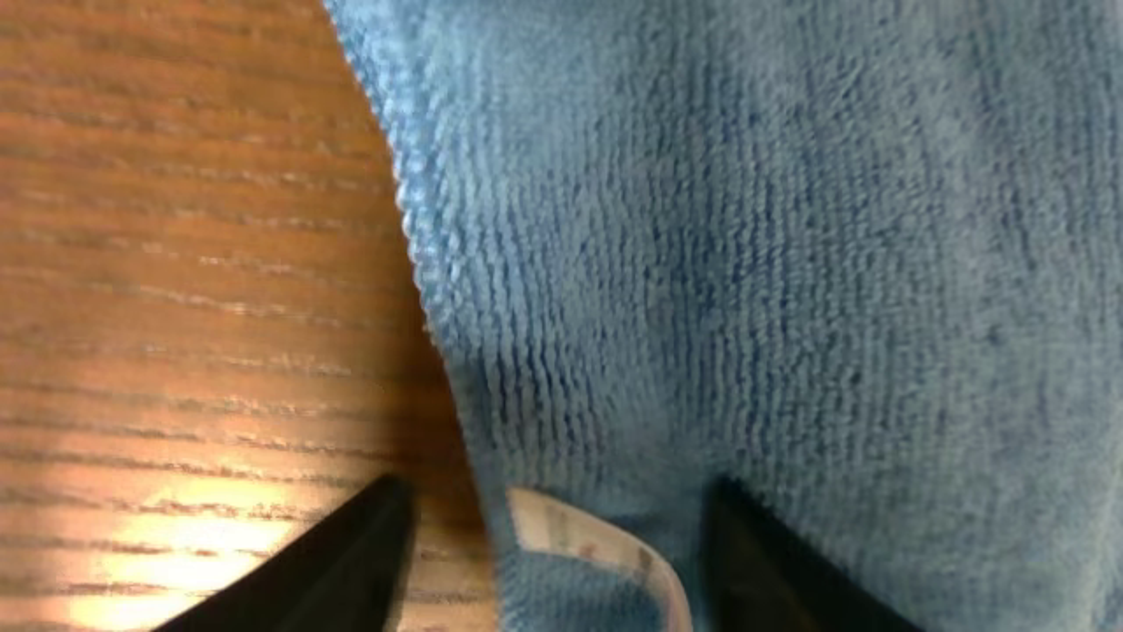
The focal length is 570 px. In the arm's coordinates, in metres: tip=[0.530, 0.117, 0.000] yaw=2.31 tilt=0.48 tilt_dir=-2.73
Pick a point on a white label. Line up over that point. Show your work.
White label: at (558, 529)
Going straight down, the gripper lands at: (554, 522)
Error right in the image: about 0.001 m
Error up in the image: about -0.002 m
Image right, in the arm's axes = (cos(yaw), sin(yaw)) = (cos(2.31), sin(2.31)) = (-0.674, 0.739)
Image up, in the arm's axes = (-sin(yaw), cos(yaw)) = (-0.739, -0.674)
Move = error right * image right + error up * image up = 0.001 * (-0.674, 0.739) + (-0.002) * (-0.739, -0.674) = (0.001, 0.002) m
New position = tip + move = (0.530, 0.117) + (0.001, 0.002) = (0.531, 0.119) m
Distance to move = sqrt(0.001^2 + 0.002^2) = 0.002 m
Lined up already (within 0.02 m)? 0.002 < 0.02, so yes
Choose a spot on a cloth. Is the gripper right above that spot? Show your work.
Cloth: at (762, 202)
Going straight down, the gripper lands at: (554, 522)
Error right in the image: about 0.031 m
Error up in the image: about 0.052 m
Image right, in the arm's axes = (cos(yaw), sin(yaw)) = (cos(2.31), sin(2.31)) = (-0.674, 0.739)
Image up, in the arm's axes = (-sin(yaw), cos(yaw)) = (-0.739, -0.674)
Move = error right * image right + error up * image up = 0.031 * (-0.674, 0.739) + 0.052 * (-0.739, -0.674) = (-0.059, -0.012) m
New position = tip + move = (0.530, 0.117) + (-0.059, -0.012) = (0.471, 0.105) m
Distance to move = sqrt((-0.059)^2 + (-0.012)^2) = 0.060 m
Lined up (within 0.02 m)? 0.060 >= 0.02, so no
